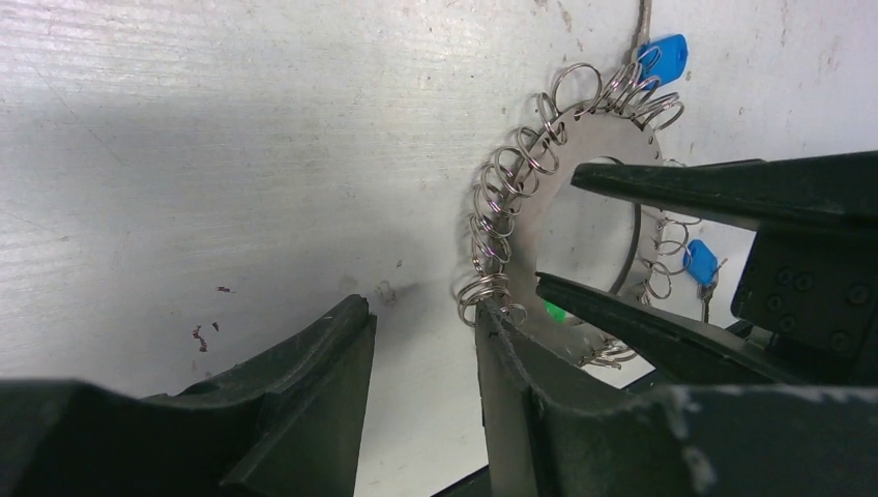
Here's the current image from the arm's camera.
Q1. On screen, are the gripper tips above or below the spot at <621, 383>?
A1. above

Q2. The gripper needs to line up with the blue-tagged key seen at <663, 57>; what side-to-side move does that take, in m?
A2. 0.116m right

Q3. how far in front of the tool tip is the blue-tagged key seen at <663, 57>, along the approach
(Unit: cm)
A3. 13.5cm

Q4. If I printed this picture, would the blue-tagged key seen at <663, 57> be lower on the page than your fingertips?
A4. no

